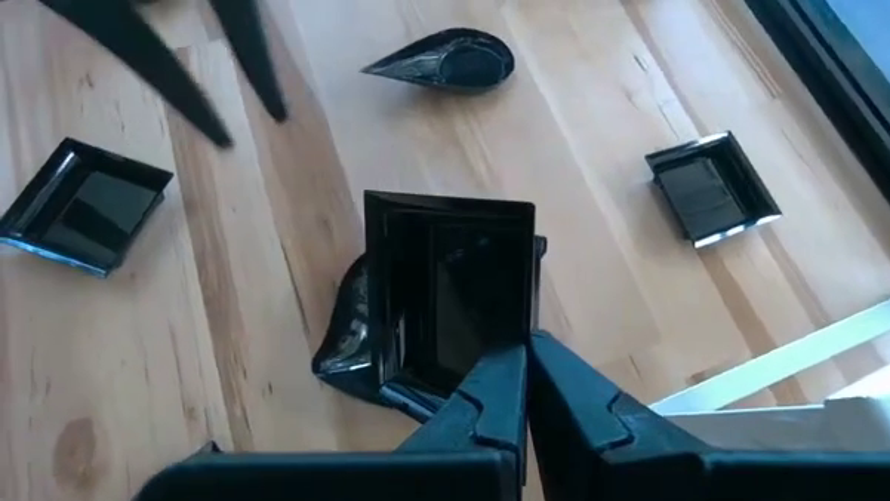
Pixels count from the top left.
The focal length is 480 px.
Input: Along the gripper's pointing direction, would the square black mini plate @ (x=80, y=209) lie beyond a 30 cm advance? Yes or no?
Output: No.
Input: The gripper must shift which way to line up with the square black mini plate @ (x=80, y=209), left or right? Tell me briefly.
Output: From what I can see, left.
